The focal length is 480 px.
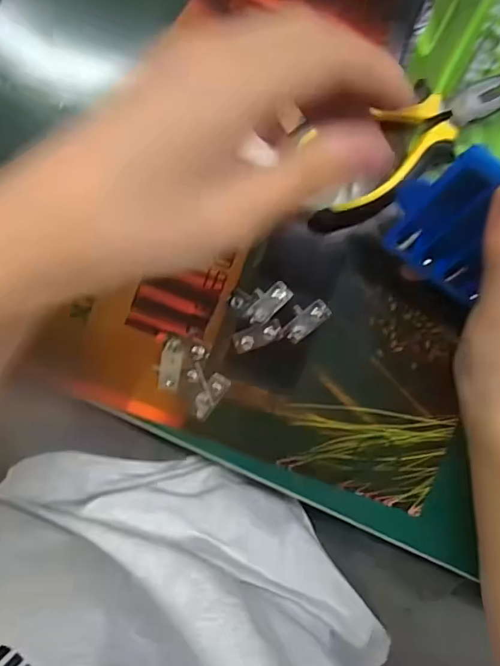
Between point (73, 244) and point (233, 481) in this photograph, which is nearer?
point (73, 244)

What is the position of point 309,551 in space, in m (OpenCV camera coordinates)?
(0.050, 0.184, 0.404)

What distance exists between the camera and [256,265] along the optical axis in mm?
293

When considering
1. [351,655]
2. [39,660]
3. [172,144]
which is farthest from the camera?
[351,655]

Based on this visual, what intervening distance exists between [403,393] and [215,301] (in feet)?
0.432

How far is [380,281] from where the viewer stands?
293mm

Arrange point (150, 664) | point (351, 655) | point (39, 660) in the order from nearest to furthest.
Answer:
point (39, 660) → point (150, 664) → point (351, 655)

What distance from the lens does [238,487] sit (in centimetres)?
40.3

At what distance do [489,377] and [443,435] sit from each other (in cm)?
7.6

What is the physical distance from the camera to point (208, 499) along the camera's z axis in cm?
39.5

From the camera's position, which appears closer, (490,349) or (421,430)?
(490,349)

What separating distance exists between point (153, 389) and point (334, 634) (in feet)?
0.855

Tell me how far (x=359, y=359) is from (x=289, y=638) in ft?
0.607

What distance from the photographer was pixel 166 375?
29.3 centimetres

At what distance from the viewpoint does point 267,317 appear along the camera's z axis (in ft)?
0.972

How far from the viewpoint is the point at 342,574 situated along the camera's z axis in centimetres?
41.0

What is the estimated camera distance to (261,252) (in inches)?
11.52

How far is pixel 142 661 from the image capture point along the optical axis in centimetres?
23.5

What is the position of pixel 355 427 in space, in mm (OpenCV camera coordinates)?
(67, 60, 304)

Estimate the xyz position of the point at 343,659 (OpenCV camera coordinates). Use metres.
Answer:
(0.075, 0.262, 0.385)

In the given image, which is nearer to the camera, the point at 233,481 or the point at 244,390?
the point at 244,390

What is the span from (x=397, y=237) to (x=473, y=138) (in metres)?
0.099

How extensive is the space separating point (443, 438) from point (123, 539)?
23.4 cm
